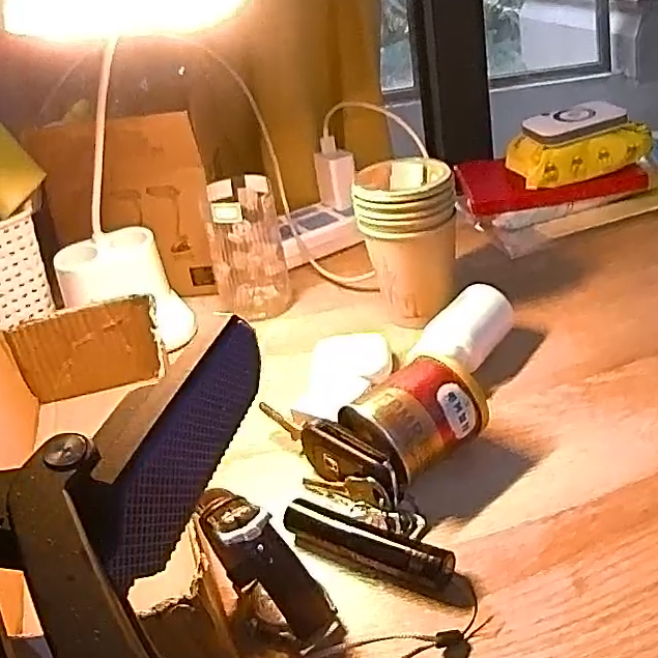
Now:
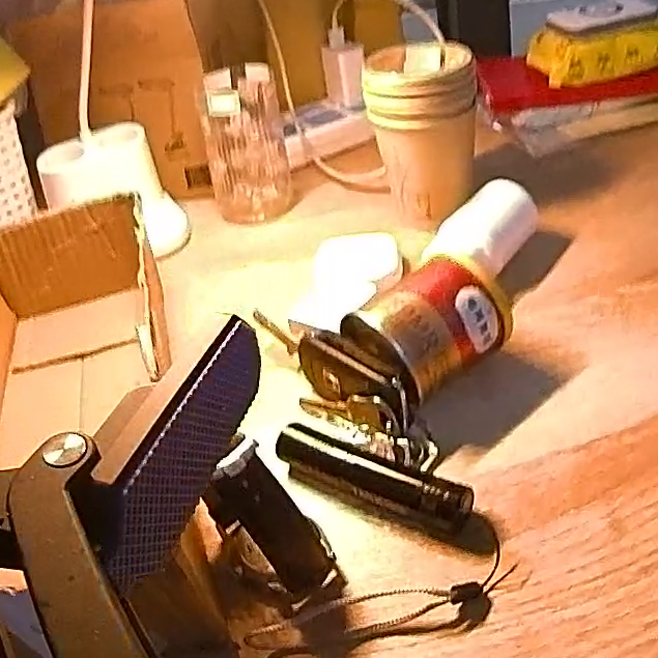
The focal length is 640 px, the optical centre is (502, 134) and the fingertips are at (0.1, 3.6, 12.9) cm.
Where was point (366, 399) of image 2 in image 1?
[361, 479]
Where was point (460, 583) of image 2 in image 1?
[444, 631]
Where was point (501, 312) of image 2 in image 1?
[477, 404]
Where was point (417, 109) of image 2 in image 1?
[402, 221]
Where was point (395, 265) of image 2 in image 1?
[385, 362]
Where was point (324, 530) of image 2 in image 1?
[327, 590]
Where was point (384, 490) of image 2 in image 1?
[379, 555]
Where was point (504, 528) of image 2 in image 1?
[481, 587]
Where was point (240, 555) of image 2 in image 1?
[255, 610]
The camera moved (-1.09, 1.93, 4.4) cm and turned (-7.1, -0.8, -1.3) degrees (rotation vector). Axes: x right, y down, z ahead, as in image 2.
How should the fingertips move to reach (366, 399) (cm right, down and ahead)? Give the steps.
In image 1: (361, 479)
Lens distortion: too large to triangulate
Depth ≈ 25.2 cm
Right of the camera ≈ -5.8 cm
Down from the camera ≈ 11.3 cm
From the fingertips = (right, down, depth) − fingertips = (-5.8, 11.3, 25.2) − (0.1, 3.6, 12.9) = (-5.9, 7.7, 12.3) cm
Between the fingers? no
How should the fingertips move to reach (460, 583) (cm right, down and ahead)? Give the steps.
In image 1: (444, 631)
Lens distortion: too large to triangulate
Depth ≈ 18.3 cm
Right of the camera ≈ -1.5 cm
Down from the camera ≈ 15.7 cm
From the fingertips = (right, down, depth) − fingertips = (-1.5, 15.7, 18.3) − (0.1, 3.6, 12.9) = (-1.6, 12.1, 5.4) cm
Between the fingers? no
